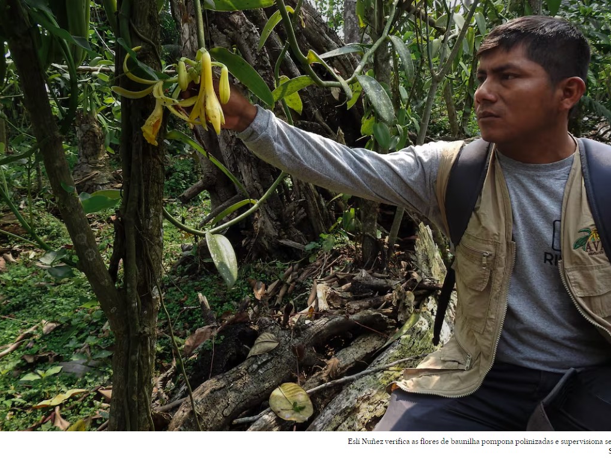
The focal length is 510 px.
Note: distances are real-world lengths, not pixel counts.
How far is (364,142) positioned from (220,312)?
2.95ft

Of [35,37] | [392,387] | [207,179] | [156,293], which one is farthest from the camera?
[207,179]

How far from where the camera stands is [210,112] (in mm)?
565

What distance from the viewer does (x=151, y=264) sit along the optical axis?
2.51ft

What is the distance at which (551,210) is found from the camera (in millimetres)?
864

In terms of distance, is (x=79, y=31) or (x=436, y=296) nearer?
(x=79, y=31)

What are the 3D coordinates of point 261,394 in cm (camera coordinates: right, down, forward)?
(-10, 36, 112)

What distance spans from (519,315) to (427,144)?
14.0 inches

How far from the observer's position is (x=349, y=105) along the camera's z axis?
109 cm

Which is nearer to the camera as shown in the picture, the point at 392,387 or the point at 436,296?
the point at 392,387

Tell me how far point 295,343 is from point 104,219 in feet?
4.38

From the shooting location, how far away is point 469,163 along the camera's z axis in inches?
35.8

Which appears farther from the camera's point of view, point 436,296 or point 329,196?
point 329,196

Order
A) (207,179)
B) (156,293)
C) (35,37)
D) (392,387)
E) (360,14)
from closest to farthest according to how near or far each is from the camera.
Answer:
1. (35,37)
2. (156,293)
3. (392,387)
4. (360,14)
5. (207,179)

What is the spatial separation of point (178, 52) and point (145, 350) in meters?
3.09

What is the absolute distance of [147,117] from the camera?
0.67 m

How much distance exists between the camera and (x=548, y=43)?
82 centimetres

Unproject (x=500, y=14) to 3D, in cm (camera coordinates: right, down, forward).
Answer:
(59, -65, 155)

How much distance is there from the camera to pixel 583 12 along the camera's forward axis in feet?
9.22

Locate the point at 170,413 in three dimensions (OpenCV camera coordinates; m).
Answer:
(-0.28, 0.37, 1.05)

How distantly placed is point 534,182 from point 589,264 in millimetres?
164

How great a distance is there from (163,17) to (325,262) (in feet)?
10.0

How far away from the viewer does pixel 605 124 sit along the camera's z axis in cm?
322
